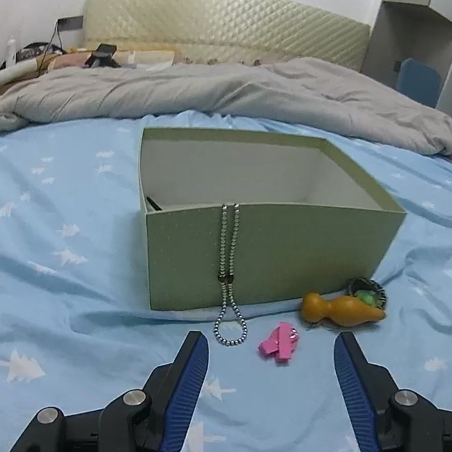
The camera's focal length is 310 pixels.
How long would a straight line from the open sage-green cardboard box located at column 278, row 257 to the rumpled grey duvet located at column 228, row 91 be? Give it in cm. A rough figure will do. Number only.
62
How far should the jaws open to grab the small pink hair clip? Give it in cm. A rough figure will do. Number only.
3
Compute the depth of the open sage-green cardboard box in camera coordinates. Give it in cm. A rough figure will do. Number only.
27
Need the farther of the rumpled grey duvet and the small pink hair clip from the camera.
rumpled grey duvet
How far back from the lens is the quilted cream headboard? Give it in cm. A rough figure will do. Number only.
140
